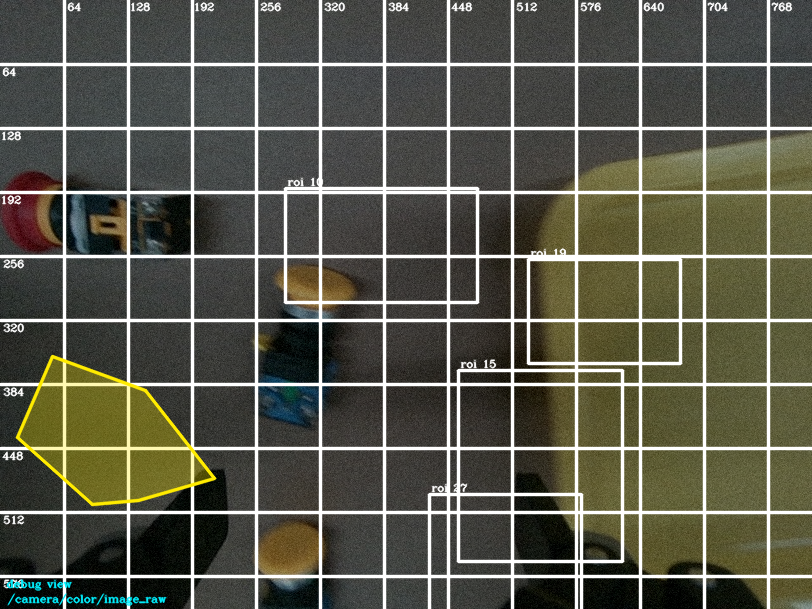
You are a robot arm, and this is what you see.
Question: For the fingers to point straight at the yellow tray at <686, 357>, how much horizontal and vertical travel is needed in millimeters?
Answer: 160 mm right / 21 mm up

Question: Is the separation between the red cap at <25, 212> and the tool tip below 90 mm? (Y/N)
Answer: N

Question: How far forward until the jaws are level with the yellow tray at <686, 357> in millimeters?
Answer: 100 mm

